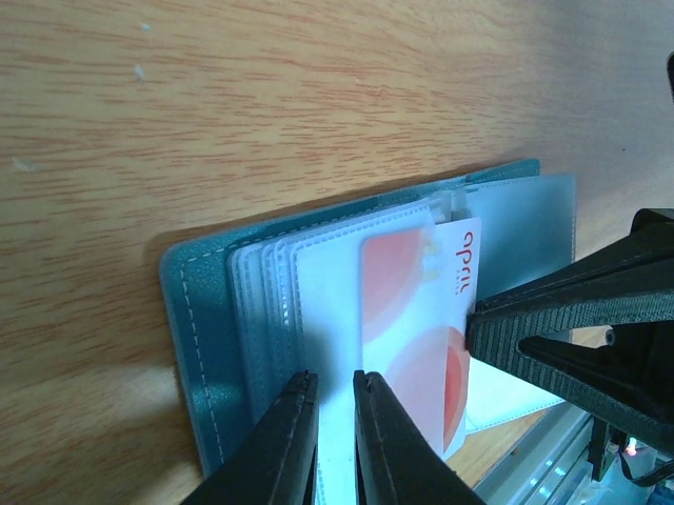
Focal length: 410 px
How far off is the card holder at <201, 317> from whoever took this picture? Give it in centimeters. 8.2
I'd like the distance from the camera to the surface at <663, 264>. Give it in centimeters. 12.4
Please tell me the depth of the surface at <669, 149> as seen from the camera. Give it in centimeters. 34.3
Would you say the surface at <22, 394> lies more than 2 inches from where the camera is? Yes
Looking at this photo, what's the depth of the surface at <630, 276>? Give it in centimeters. 12.4
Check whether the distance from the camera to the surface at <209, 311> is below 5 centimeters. No
